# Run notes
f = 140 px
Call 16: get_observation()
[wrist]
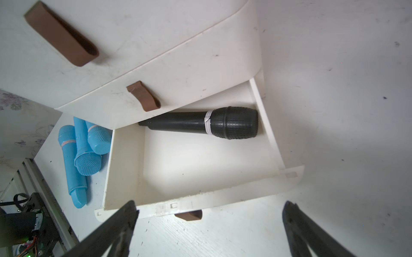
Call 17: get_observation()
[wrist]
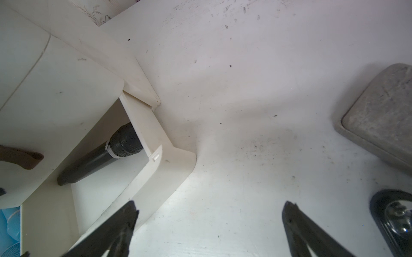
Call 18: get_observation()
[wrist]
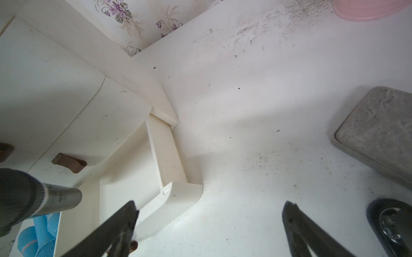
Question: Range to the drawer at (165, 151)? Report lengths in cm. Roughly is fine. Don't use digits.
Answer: Twenty-three centimetres.

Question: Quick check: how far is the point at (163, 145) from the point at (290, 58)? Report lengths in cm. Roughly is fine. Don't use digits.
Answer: Twenty-five centimetres.

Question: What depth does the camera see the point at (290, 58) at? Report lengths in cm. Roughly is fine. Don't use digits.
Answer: Twenty-four centimetres.

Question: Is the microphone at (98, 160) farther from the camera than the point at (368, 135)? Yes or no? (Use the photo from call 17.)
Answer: Yes.

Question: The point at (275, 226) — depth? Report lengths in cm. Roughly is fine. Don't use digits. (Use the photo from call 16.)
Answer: Eighteen centimetres.

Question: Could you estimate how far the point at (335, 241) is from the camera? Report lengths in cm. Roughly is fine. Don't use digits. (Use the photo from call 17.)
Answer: Six centimetres.

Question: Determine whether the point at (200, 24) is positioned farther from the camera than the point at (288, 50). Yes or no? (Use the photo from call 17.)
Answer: Yes.

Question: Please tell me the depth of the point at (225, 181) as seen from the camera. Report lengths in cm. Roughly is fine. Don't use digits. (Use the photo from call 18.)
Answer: Twenty-two centimetres.

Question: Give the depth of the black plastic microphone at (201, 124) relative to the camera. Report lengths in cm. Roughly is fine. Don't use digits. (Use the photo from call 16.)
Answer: Twenty-two centimetres.

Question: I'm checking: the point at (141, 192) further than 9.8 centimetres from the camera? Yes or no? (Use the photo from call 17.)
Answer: Yes.

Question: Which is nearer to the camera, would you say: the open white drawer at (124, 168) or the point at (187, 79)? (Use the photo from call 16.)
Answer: The point at (187, 79).

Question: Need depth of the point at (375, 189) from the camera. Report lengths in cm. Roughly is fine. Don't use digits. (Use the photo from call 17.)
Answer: Fourteen centimetres.

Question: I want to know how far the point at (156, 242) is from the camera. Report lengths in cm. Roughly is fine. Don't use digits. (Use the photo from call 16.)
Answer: Twenty-three centimetres.

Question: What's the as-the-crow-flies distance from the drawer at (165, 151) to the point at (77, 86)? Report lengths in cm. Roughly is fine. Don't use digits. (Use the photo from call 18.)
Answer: Thirteen centimetres.

